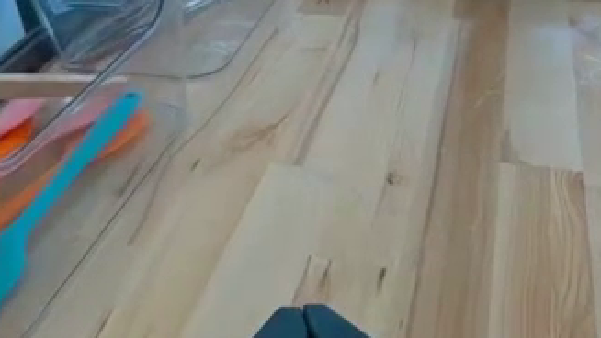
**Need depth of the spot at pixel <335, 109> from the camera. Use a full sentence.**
From the viewpoint of this photo, the spot at pixel <335, 109> is 410 millimetres away.

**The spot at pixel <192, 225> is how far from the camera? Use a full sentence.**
Relative to the camera, the spot at pixel <192, 225> sits at a depth of 323 millimetres.

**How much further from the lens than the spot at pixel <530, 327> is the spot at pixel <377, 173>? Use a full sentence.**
The extra depth of the spot at pixel <377, 173> over the spot at pixel <530, 327> is 92 millimetres.

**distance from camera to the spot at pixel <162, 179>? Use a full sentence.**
The spot at pixel <162, 179> appears at a camera distance of 356 millimetres.

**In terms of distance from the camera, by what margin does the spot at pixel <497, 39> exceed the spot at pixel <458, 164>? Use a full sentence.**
Relative to the camera, the spot at pixel <497, 39> is deeper than the spot at pixel <458, 164> by 122 millimetres.

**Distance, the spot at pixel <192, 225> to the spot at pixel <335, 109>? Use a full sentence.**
From the spot at pixel <192, 225> to the spot at pixel <335, 109> it is 139 millimetres.

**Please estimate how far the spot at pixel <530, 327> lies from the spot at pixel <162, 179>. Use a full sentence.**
The distance from the spot at pixel <530, 327> to the spot at pixel <162, 179> is 215 millimetres.

